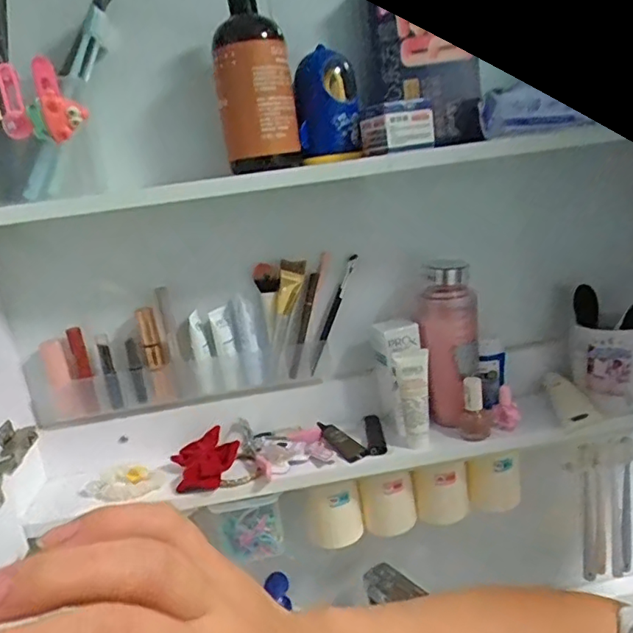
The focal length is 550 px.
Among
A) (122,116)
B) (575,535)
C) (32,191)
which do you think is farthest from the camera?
(575,535)

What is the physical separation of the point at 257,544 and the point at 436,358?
28.5 centimetres

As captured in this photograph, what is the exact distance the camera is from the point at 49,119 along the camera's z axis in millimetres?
491

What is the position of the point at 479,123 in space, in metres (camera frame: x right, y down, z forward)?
(0.182, -0.216, 0.619)

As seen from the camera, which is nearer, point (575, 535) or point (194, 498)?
point (194, 498)

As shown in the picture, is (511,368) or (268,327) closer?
(268,327)

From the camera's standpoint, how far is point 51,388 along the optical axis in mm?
634

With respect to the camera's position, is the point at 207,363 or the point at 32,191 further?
the point at 207,363

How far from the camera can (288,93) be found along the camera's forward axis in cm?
53.6

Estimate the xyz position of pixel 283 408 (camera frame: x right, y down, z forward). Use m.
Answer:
(-0.040, 0.110, 0.661)

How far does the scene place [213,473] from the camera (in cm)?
57.5

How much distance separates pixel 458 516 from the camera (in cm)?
65.5

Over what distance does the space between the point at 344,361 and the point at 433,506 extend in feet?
0.66

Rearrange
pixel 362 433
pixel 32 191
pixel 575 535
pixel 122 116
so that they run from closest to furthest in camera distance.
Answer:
pixel 32 191, pixel 122 116, pixel 362 433, pixel 575 535

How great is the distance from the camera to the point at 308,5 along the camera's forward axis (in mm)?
584

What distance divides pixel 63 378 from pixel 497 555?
0.60m

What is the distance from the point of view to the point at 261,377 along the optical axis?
650 millimetres

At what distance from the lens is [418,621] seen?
267mm

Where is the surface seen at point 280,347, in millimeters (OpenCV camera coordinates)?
(-42, 36, 651)

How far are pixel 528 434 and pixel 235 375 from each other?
0.34 m

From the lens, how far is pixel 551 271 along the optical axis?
0.67 metres

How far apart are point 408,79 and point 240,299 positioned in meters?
0.31

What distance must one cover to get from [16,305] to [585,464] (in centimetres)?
68.5
